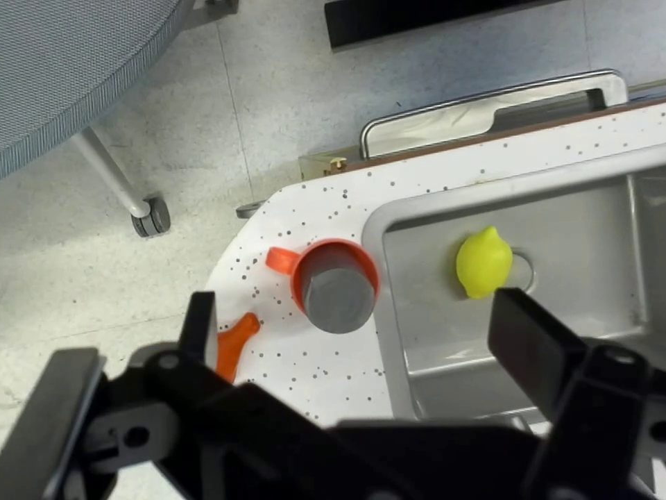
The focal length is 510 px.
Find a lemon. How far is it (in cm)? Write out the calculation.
Location: (484, 257)
Endpoints: (458, 277), (510, 247)
Span in the image = sqrt((510 - 458)**2 + (277 - 247)**2) = 60 px
True span ~ 4.5 cm
Depth = focal length * true span / span in the image = 510 * 4.5 / 60 = 38.2 cm
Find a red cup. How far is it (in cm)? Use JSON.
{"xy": [330, 271], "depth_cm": 29.3}
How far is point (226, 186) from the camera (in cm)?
91.2
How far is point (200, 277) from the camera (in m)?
0.942
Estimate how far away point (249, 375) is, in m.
0.372
